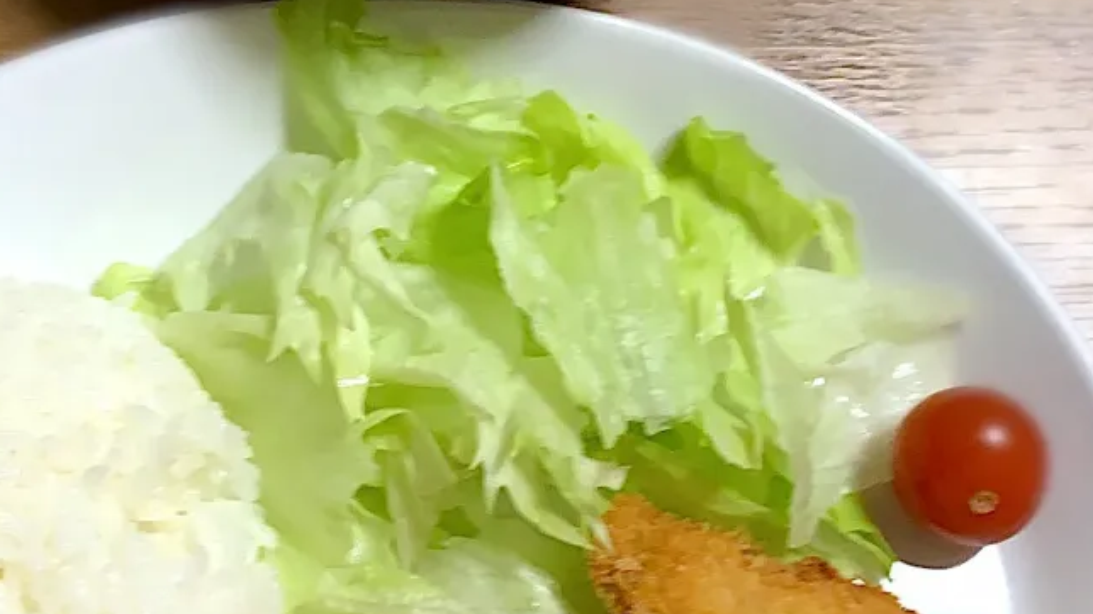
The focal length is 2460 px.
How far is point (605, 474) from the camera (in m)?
0.421
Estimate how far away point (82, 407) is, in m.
0.410
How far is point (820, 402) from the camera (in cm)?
42.6
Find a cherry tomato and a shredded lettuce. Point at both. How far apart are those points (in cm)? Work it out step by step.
Cherry tomato: pixel (971, 463), depth ≈ 41.0 cm
Shredded lettuce: pixel (521, 351), depth ≈ 42.4 cm
Gap in the image plane ≈ 7.7 cm
Depth gap = 42.4 - 41.0 = 1.4 cm
Distance = √(gap in the image plane² + depth gap²) = √(7.7² + 1.4²) = 7.8 cm
